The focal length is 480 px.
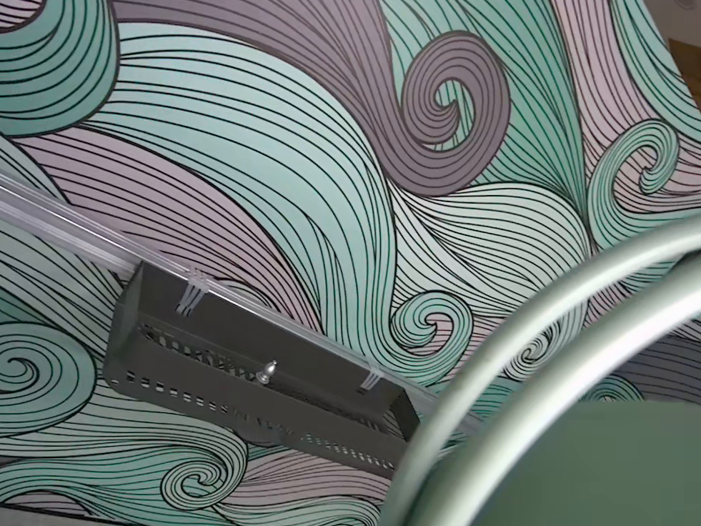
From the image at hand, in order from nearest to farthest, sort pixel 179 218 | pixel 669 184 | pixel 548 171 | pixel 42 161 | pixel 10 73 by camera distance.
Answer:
pixel 10 73 → pixel 42 161 → pixel 179 218 → pixel 548 171 → pixel 669 184

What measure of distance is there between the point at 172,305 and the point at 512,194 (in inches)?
17.72

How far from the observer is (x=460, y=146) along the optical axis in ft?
1.961

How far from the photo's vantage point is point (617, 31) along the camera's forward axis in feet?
1.935

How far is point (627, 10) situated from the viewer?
0.581 m

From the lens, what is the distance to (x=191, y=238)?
561 millimetres

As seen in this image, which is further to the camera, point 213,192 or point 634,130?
point 634,130

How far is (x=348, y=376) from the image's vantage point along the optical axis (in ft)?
2.204

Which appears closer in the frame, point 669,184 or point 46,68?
point 46,68

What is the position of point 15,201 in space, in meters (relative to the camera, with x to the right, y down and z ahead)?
(-0.305, -0.050, 0.464)

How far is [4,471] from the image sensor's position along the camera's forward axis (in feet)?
2.072

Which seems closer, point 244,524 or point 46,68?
point 46,68

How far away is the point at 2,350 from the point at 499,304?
2.137 ft

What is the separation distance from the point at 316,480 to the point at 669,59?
0.793 m

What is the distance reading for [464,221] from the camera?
0.650 m

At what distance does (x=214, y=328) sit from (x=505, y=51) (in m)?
0.451

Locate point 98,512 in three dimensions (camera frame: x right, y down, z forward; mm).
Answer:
(-369, 344, 702)

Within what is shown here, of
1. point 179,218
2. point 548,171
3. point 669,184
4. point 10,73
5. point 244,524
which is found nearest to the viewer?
point 10,73

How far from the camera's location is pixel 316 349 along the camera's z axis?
2.082 feet

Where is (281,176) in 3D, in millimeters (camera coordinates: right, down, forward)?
(-75, -87, 556)

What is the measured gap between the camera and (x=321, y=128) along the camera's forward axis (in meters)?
0.543

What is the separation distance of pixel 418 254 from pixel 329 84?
0.238 meters

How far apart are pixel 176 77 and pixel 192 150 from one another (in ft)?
0.217
